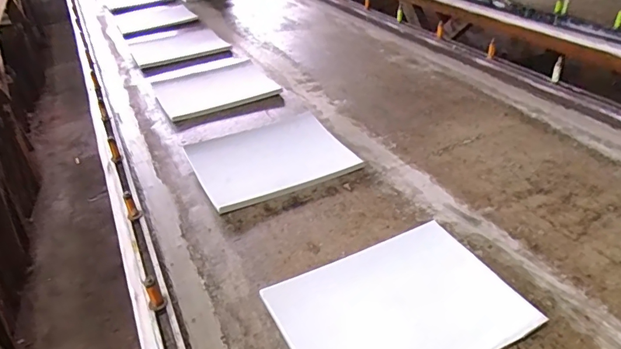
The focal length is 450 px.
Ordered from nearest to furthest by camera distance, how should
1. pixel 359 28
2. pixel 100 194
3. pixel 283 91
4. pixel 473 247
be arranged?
pixel 473 247, pixel 283 91, pixel 359 28, pixel 100 194

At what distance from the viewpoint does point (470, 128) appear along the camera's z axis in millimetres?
920

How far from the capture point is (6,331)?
1.548m

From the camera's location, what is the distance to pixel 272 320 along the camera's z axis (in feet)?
1.839

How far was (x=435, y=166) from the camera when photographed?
2.657ft

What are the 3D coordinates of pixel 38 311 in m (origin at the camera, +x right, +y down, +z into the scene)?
(-0.955, 0.483, 1.585)

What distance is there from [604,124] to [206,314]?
2.775 feet

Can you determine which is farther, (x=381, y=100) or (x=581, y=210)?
(x=381, y=100)

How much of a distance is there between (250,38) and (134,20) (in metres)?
0.516

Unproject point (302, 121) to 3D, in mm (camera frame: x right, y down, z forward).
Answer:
(-17, -112, 945)

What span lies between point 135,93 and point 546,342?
1065mm

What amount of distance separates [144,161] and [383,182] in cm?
46.2

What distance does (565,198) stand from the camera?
2.333 feet

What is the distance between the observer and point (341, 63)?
1.264 meters

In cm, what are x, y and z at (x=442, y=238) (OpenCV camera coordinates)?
(18.4, 9.0, 62.9)

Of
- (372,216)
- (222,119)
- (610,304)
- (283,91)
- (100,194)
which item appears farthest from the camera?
(100,194)

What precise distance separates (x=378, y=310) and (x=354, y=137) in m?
0.438

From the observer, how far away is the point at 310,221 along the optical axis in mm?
710

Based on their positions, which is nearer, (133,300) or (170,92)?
(133,300)

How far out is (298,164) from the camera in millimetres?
820

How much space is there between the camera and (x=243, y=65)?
1261mm

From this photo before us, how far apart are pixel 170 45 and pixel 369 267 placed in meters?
1.192

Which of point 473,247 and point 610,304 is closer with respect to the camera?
point 610,304
